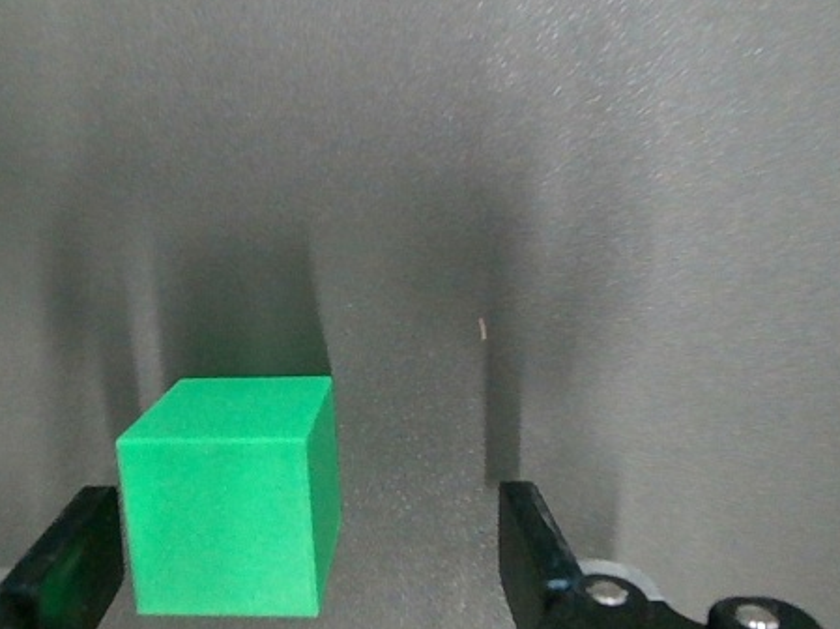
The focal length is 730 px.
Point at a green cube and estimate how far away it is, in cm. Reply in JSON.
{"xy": [229, 467], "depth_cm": 13.0}
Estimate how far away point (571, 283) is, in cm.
15.2
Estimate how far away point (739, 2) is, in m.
0.141
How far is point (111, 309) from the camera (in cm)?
16.2
